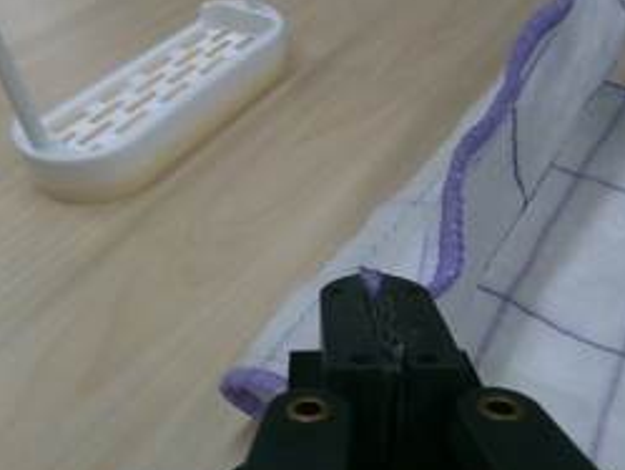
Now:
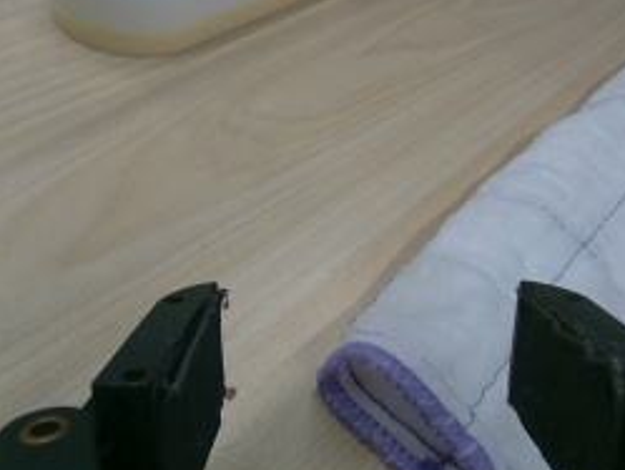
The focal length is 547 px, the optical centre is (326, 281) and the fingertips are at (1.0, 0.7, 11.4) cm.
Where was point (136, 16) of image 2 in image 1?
[102, 170]
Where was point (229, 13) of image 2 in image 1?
[178, 142]
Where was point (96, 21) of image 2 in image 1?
[71, 183]
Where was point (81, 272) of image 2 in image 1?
[97, 398]
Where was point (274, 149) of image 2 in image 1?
[235, 250]
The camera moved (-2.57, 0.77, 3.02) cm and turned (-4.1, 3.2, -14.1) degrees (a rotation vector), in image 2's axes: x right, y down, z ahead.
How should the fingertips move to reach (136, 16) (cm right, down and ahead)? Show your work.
Same point in image 1: (102, 170)
Lens distortion: small
With the camera's turn undone = (102, 170) rotated by (4.1, -3.2, 14.1) degrees = (101, 68)
Parallax in y = 68 − 16 = 52 px
Pixels from centre = 68 − 281 = -213 px
Depth = (focal length × move down − pixels from centre × move ahead) ÷ parallax = (547 × 0.77 − (-213) × 3.02) ÷ 52 = (421.19 − (-643.26)) ÷ 52 = 1064.45 ÷ 52 = 20.5 cm
Right of the camera = (x − centre x) × depth ÷ focal length = (136 − 326) × 20.5 ÷ 547 = -7.1 cm
Down from the camera = (y − centre y) × depth ÷ focal length = (16 − 281) × 20.5 ÷ 547 = -9.9 cm
Offset = (right, down, depth) − fingertips = (-7.1, -9.9, 20.5) − (1.0, 0.7, 11.4) = (-8.1, -10.6, 9.1) cm
Between the fingers? no
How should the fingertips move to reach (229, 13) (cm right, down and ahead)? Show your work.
Same point in image 1: (178, 142)
Lens distortion: small
With the camera's turn undone = (178, 142) rotated by (4.1, -3.2, 14.1) degrees = (186, 60)
Parallax in y = 60 − 13 = 47 px
Pixels from centre = 60 − 281 = -221 px
Depth = (focal length × move down − pixels from centre × move ahead) ÷ parallax = (547 × 0.77 − (-221) × 3.02) ÷ 47 = (421.19 − (-667.42)) ÷ 47 = 1088.61 ÷ 47 = 23.2 cm
Right of the camera = (x − centre x) × depth ÷ focal length = (229 − 326) × 23.2 ÷ 547 = -4.1 cm
Down from the camera = (y − centre y) × depth ÷ focal length = (13 − 281) × 23.2 ÷ 547 = -11.4 cm
Offset = (right, down, depth) − fingertips = (-4.1, -11.4, 23.2) − (1.0, 0.7, 11.4) = (-5.1, -12.1, 11.8) cm
Between the fingers? no
